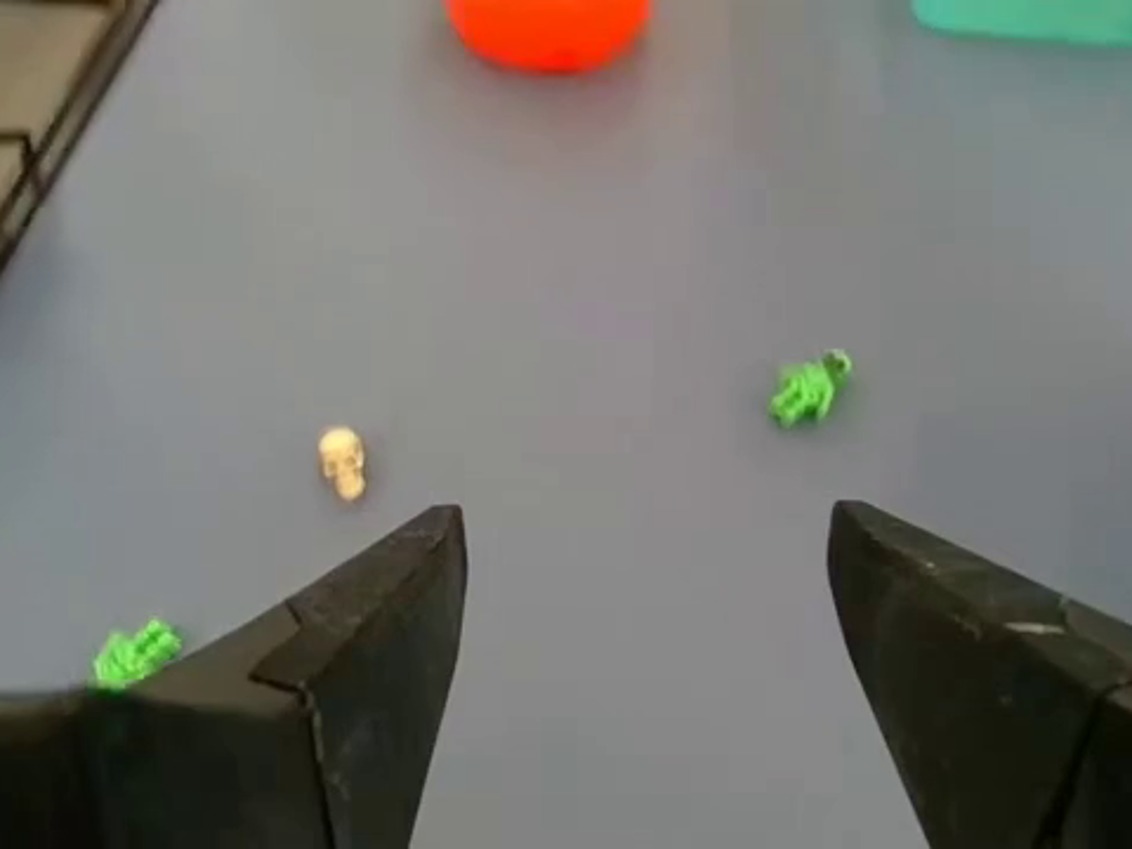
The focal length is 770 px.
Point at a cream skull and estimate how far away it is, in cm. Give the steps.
Position in the image: (338, 446)
Edges: (341, 428), (341, 498)
Apparent size = 498 - 428 = 70 px
Physical size ≈ 2.4 cm
Depth = focal length × physical size / apparent size = 770 × 2.4 / 70 = 26.4 cm
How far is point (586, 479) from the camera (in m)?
0.267
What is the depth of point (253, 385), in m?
0.285
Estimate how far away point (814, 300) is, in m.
0.302
